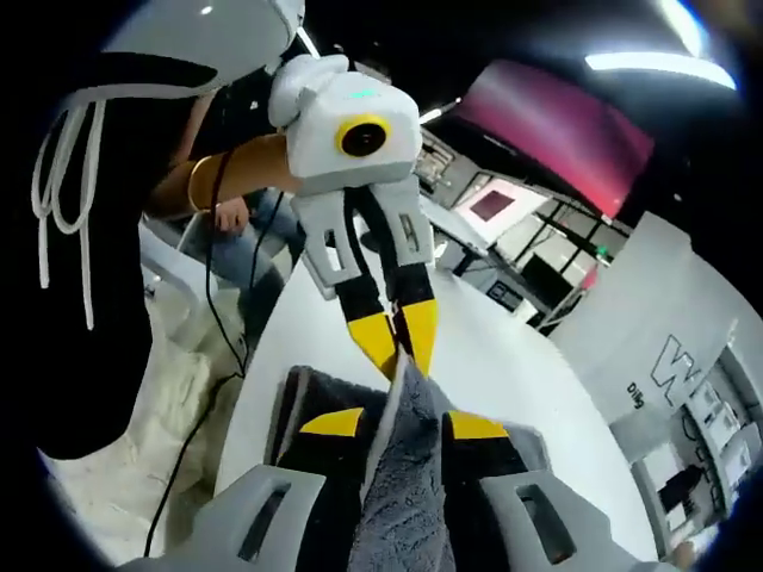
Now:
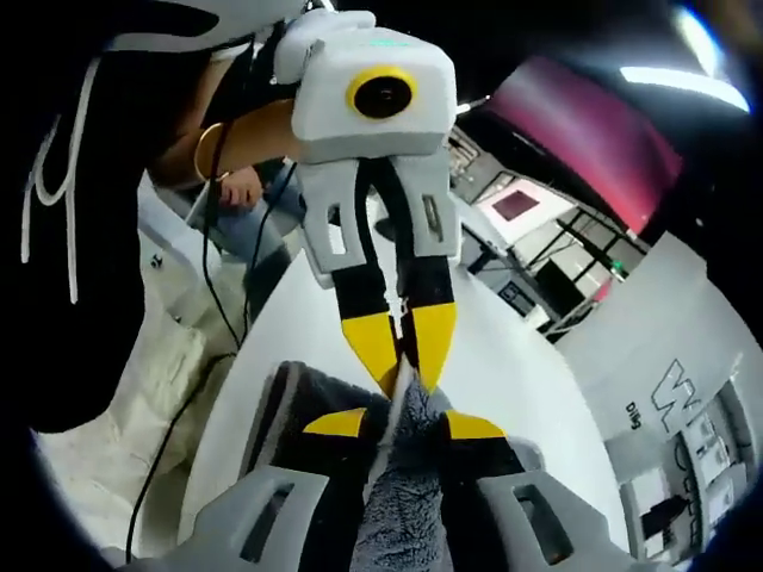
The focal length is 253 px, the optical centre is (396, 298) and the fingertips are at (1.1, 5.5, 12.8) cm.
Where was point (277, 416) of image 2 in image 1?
[291, 417]
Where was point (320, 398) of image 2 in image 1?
[327, 397]
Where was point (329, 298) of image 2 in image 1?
[331, 307]
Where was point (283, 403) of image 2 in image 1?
[296, 404]
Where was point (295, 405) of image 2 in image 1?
[306, 405]
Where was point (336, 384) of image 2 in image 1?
[341, 384]
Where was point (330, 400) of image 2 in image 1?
[336, 398]
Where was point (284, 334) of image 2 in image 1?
[290, 343]
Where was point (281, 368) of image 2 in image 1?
[291, 373]
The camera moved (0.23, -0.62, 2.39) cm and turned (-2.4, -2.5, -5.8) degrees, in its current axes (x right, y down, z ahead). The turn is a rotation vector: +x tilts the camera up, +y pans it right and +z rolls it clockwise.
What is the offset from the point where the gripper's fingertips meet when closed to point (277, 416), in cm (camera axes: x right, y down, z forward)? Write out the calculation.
In image 1: (291, 417)
Lens distortion: too large to triangulate
Depth by eye ≈ 13.3 cm
Right of the camera ≈ -7.5 cm
Down from the camera ≈ 7.4 cm
From the fingertips = (right, down, depth) − fingertips = (-7.5, 7.4, 13.3) − (1.1, 5.5, 12.8) = (-8.6, 1.9, 0.5) cm
Between the fingers? no
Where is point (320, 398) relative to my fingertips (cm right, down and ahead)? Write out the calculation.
In image 1: (327, 397)
Lens distortion: small
Corrected for the turn = (327, 397) rotated by (2.4, 2.5, 5.8) degrees = (331, 377)
Parallax in y = 377 − 398 = -21 px
Pixels from centre = 377 − 298 = 79 px
Depth = (focal length × move down − pixels from centre × move ahead) / parallax = (253 × (-0.62) − 79 × 2.39) / (-21) = (-156.86 − 188.81) / (-21) = -345.67 / (-21) = 16.5 cm
Right of the camera ≈ -5.5 cm
Down from the camera ≈ 7.2 cm
From the fingertips = (right, down, depth) − fingertips = (-5.5, 7.2, 16.5) − (1.1, 5.5, 12.8) = (-6.6, 1.7, 3.7) cm
Between the fingers? no
